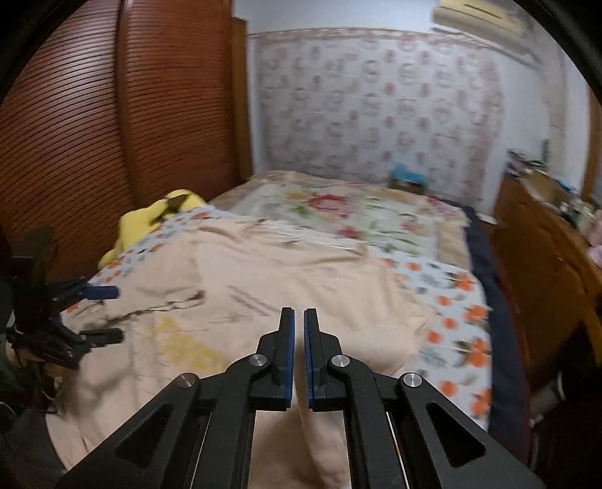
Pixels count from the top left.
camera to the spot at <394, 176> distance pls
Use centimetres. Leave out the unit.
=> 178.3
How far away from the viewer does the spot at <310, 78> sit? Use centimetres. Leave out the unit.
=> 160.8
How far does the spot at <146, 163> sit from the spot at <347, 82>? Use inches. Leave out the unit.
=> 65.0
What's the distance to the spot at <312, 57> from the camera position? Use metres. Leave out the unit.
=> 1.479
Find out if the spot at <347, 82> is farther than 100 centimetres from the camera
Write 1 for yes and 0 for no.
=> 1
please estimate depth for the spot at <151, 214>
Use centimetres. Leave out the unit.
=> 62.2
